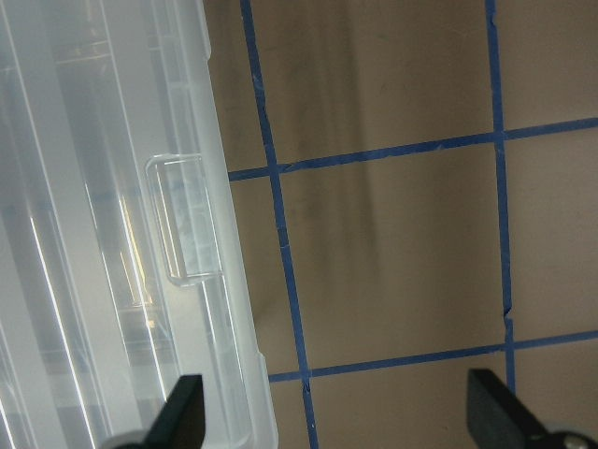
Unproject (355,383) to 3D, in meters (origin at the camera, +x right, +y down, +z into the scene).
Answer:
(0.064, 0.185, 0.509)

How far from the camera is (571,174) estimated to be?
0.458 m

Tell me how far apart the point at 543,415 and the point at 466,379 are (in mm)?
109

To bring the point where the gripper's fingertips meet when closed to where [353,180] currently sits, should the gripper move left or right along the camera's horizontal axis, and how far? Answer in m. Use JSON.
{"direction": "right", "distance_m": 0.044}

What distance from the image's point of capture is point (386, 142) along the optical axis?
45.2 centimetres

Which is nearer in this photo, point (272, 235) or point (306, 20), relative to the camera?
point (306, 20)

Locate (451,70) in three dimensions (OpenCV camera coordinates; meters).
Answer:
(0.152, -0.155, 0.437)

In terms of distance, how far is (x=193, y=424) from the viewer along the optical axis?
132 millimetres

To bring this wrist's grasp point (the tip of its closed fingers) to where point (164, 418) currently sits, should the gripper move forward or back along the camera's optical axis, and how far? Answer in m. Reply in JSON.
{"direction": "back", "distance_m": 0.043}

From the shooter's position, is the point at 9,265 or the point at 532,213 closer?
the point at 9,265

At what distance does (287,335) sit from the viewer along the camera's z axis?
19.52 inches

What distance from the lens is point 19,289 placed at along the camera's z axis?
41.7 cm

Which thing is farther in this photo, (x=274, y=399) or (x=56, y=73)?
(x=274, y=399)

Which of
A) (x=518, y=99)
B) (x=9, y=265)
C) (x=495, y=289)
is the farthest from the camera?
(x=495, y=289)

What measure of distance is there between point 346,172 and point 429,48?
0.147 metres

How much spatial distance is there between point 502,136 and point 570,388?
312 millimetres

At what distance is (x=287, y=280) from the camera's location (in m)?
0.482

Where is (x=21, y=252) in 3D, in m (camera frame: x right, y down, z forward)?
(-0.266, 0.026, 0.411)

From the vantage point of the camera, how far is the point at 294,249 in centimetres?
47.5

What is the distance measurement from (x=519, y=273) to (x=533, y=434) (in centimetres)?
41.5

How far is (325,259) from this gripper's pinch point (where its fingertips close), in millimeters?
318

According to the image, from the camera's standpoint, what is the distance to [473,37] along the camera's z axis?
1.414 feet

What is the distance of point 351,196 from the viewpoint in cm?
46.3

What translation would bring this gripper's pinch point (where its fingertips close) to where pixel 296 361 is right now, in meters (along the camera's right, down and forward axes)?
(-0.017, 0.101, 0.342)

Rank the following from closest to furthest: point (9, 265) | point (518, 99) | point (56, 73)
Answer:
point (56, 73) < point (9, 265) < point (518, 99)

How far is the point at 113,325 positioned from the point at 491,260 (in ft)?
1.317

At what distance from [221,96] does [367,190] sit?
0.587ft
